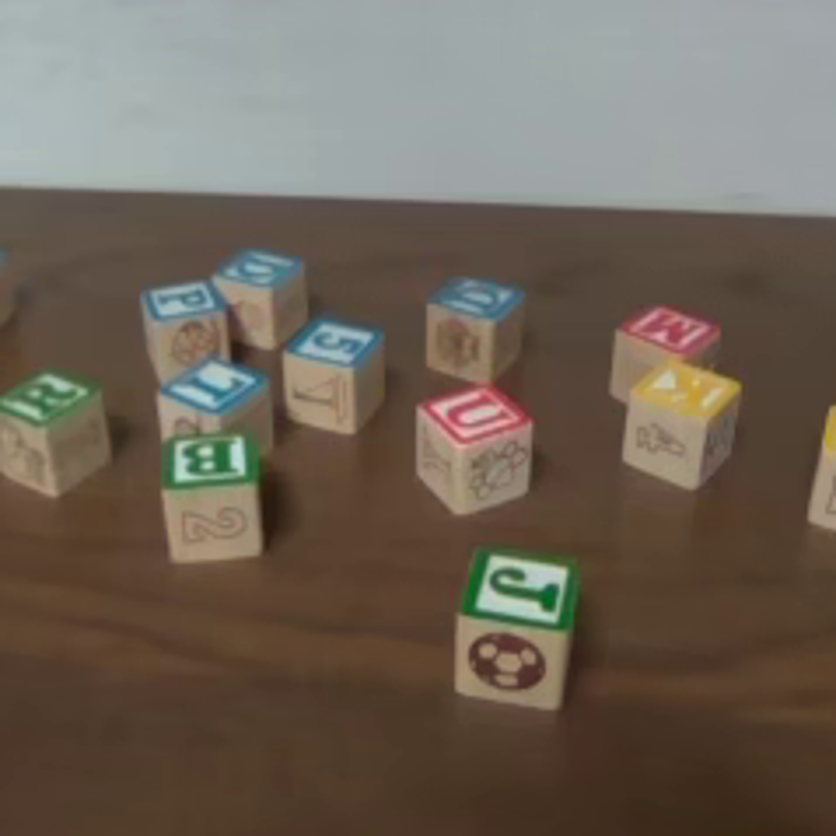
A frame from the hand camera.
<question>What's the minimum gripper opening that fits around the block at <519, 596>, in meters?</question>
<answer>0.030 m</answer>
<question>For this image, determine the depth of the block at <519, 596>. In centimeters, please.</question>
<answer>31.4 cm</answer>
